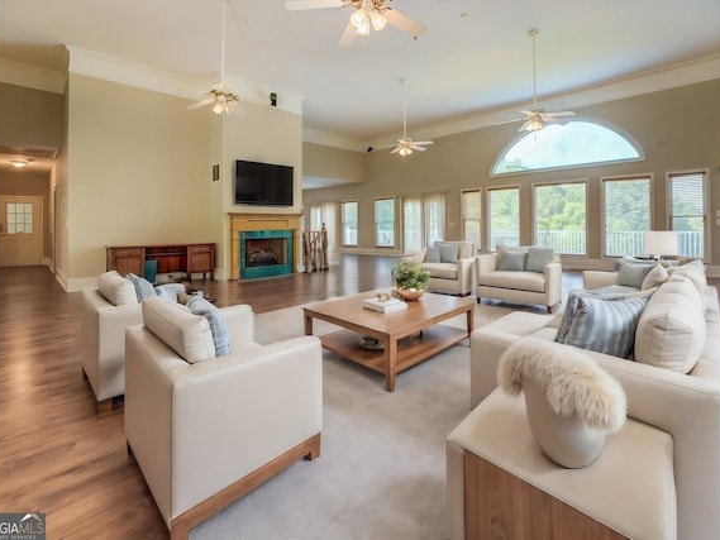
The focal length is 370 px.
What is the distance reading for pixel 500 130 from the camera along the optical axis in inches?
376

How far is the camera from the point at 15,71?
6.71 meters

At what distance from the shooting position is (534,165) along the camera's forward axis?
30.2 ft

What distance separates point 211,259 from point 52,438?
5969 millimetres

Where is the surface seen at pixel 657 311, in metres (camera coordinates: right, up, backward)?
(1.12, -0.16, -1.37)

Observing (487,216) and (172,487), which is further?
(487,216)

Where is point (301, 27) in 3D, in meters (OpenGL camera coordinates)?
(-0.84, 3.56, -5.47)

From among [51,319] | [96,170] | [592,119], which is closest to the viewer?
[51,319]

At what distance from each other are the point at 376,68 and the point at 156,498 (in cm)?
728

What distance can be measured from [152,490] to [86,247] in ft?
21.7

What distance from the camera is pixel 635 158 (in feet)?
25.4

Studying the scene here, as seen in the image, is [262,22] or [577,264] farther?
[577,264]

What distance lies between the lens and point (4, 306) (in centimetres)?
501

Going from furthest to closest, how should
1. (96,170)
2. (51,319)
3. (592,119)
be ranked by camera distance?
(592,119), (96,170), (51,319)

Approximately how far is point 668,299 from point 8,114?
960cm

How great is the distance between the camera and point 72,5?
16.4ft

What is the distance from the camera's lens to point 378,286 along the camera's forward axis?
659 centimetres

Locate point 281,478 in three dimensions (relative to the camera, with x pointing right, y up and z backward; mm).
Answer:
(-345, -927, -1661)

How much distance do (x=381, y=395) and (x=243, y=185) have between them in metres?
6.38

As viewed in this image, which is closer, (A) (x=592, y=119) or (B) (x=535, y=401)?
(B) (x=535, y=401)

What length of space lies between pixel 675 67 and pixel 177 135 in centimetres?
974

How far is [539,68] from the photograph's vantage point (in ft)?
22.8

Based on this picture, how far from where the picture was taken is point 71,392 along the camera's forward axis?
252 centimetres
